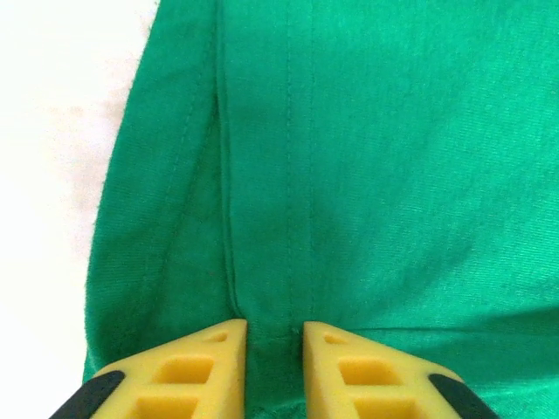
depth reading for the spot at <281, 312>: 9.4 cm.
the spot at <412, 24> depth (from camera): 9.4 cm.
the spot at <476, 178> depth from viewpoint: 9.9 cm.
the spot at <220, 327> depth estimate: 8.4 cm.
spatial distance the spot at <306, 14> to the spot at <412, 24>: 3.0 cm.
